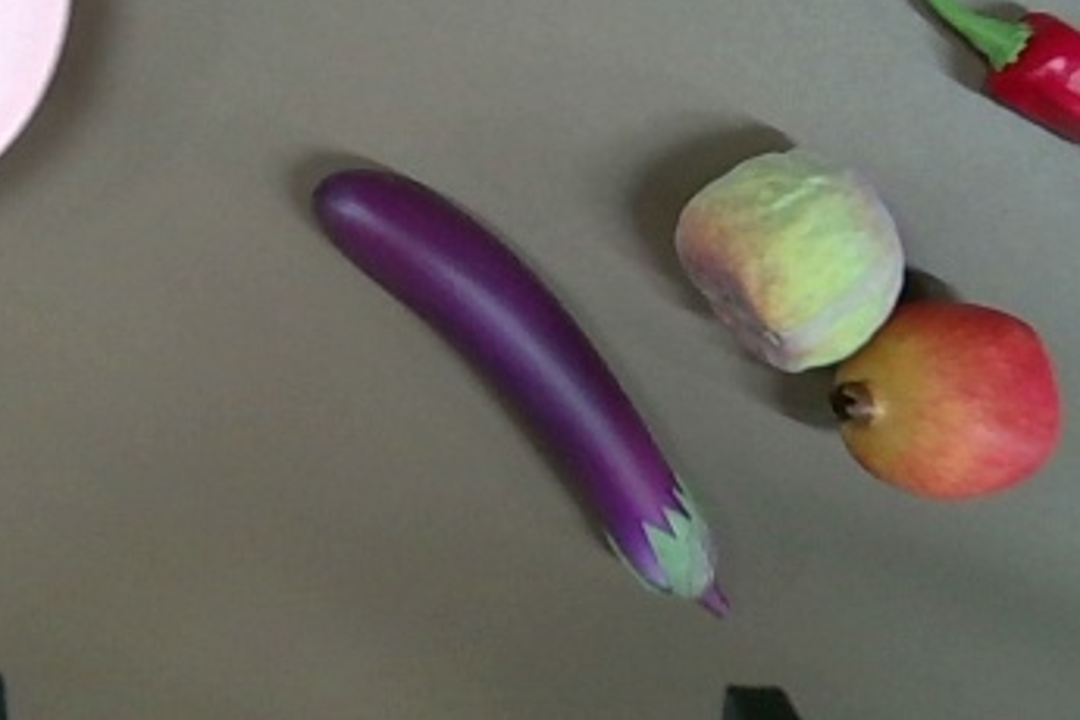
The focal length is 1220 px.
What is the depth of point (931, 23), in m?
0.433
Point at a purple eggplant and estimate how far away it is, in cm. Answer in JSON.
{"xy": [427, 252], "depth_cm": 41.8}
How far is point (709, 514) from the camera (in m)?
0.499
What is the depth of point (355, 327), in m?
0.465
